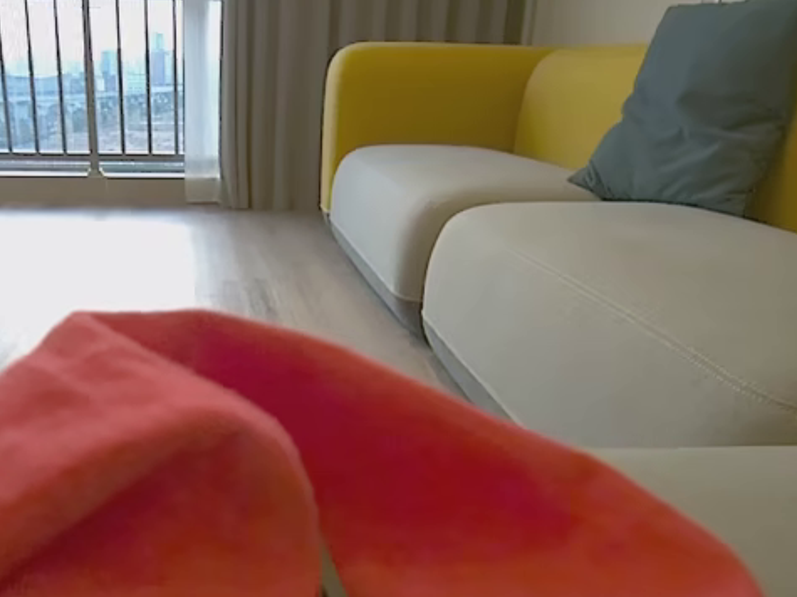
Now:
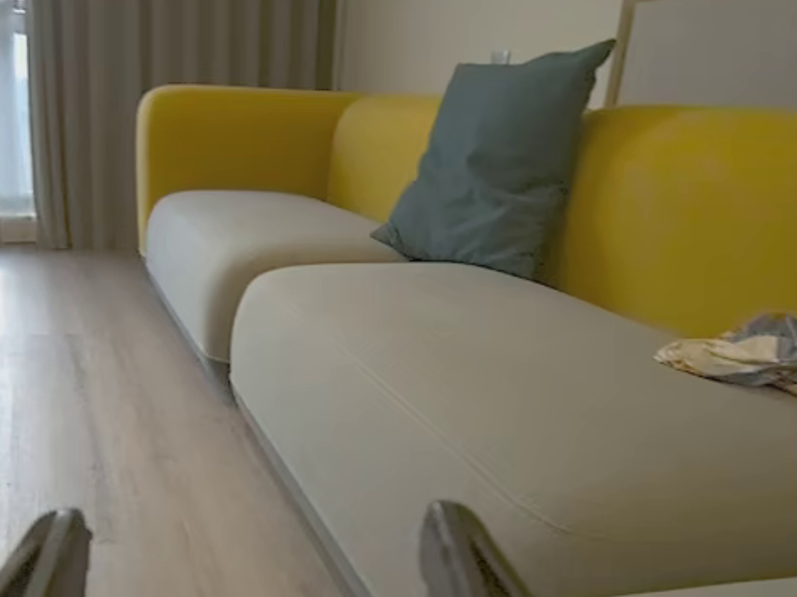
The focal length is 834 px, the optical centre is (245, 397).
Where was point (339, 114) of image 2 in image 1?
[532, 68]
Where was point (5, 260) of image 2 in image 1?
[191, 218]
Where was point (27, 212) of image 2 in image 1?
[212, 173]
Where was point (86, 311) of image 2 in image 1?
[271, 261]
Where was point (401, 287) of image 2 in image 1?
[605, 219]
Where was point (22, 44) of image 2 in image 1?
[217, 10]
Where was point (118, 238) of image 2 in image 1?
[298, 198]
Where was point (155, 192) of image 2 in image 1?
[342, 147]
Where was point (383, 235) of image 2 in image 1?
[581, 179]
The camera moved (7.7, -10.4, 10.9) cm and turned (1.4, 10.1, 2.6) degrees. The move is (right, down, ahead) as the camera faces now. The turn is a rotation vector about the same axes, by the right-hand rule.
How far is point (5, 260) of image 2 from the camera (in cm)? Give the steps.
Match in image 1: (191, 218)
Lens distortion: small
With the camera's turn undone = (191, 218) rotated by (-1.4, -10.1, -2.6) degrees = (33, 241)
Shift in x = 33 - 5 = 28 px
Pixels from centre = 33 - 245 = -212 px
Depth = (focal length * move right - pixels from centre * move ahead) / shift = (834 * 7.7 - (-212) * 10.9) / 28 = (6421.8 - (-2310.8)) / 28 = 8732.6 / 28 = 311.9 cm
